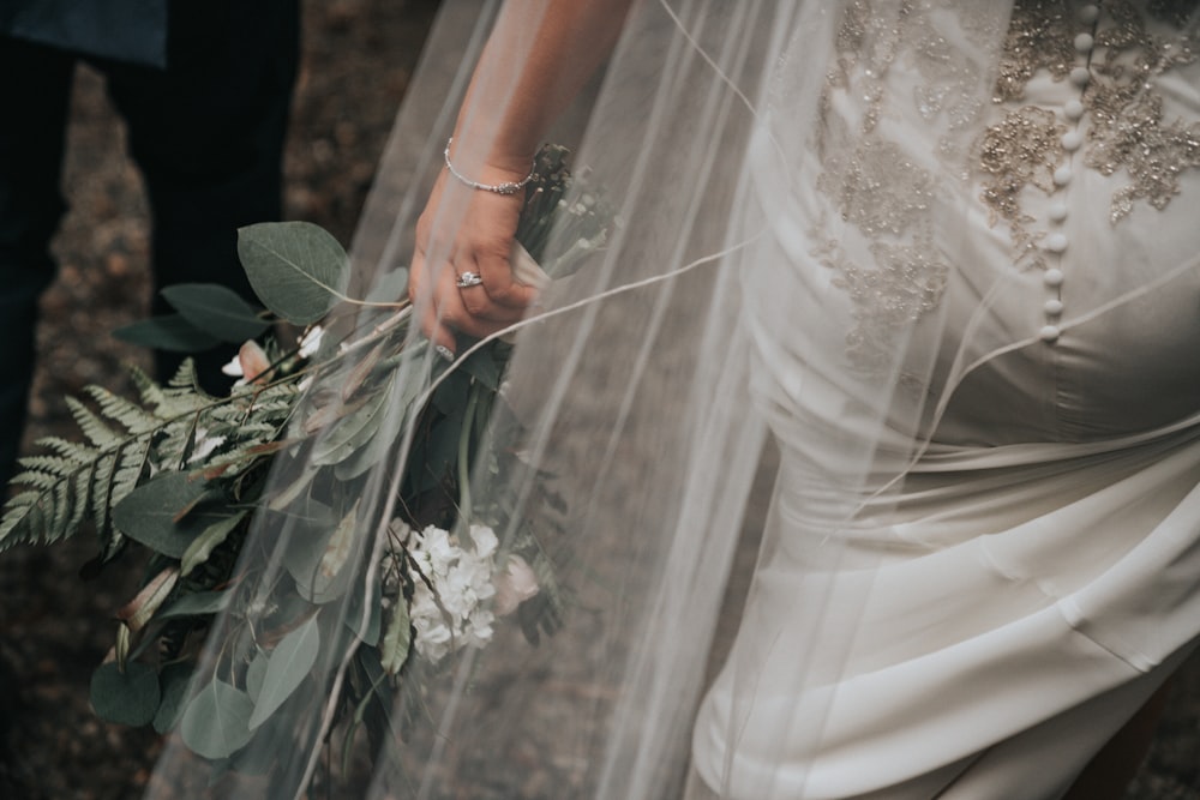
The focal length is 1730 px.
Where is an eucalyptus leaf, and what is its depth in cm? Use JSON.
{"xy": [169, 512], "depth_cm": 134.1}
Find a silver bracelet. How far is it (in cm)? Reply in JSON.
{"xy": [487, 186], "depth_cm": 123.0}
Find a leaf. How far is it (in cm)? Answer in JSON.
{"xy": [384, 427], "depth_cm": 124.9}
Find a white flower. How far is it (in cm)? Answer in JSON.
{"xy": [451, 590], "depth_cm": 127.0}
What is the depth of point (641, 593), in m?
1.256
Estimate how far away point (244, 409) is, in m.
1.375
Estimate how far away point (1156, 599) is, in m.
1.232
